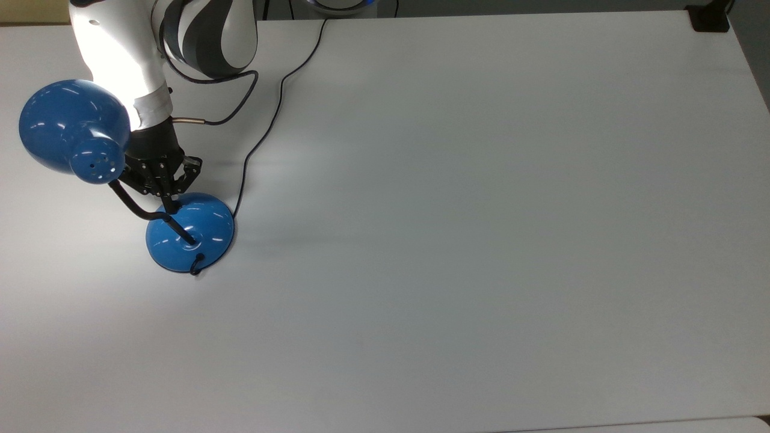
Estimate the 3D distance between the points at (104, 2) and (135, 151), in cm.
20.6
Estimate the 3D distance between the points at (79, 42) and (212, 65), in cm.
14.9
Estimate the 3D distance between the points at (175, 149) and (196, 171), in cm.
4.6
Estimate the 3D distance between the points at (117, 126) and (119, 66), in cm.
8.0
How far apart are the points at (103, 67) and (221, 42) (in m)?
0.142
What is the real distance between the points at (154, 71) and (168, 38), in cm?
4.5
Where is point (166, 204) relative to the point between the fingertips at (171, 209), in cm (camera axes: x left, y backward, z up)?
-0.1, 2.2, 0.7
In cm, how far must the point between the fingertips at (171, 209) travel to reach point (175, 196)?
3.5
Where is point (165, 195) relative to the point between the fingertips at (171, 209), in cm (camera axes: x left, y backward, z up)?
-0.1, 2.7, 2.2
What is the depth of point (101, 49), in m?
0.625
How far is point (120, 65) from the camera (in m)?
0.642
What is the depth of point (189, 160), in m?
0.802
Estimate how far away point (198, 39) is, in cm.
65.0
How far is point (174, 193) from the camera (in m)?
0.835
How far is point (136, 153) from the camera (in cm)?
74.0
